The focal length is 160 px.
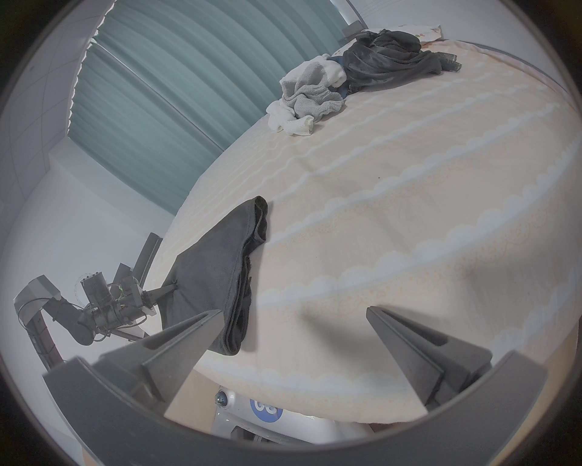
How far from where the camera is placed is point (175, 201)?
212.8 centimetres

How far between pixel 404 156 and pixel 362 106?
0.196m

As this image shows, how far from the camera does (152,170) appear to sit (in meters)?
1.622

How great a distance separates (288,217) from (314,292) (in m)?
0.105

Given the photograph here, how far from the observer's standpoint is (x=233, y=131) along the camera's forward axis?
1.395 metres

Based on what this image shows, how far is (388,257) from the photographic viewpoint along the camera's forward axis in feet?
0.341

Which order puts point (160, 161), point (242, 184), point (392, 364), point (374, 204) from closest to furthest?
point (392, 364) → point (374, 204) → point (242, 184) → point (160, 161)

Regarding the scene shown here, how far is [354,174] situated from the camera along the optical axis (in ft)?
0.542

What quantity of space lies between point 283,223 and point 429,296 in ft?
0.548

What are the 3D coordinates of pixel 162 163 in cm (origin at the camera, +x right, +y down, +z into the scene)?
(-165.9, -90.8, 158.1)

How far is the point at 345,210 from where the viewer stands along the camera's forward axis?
0.493ft

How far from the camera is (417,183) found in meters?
0.113

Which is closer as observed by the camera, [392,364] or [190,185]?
[392,364]

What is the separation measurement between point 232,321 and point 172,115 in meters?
2.033

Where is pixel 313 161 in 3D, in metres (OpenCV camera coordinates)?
(0.036, -0.112, 0.232)

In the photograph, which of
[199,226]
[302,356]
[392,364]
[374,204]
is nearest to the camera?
[392,364]

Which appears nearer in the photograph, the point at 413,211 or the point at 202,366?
the point at 413,211

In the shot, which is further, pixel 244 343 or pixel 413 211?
pixel 244 343

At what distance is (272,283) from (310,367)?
3.49 inches

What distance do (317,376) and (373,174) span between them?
18.9cm

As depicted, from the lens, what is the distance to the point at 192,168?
171.0 centimetres

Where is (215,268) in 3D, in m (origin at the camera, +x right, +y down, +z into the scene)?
(-0.101, 0.047, 0.197)

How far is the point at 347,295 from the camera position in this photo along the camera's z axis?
0.358ft
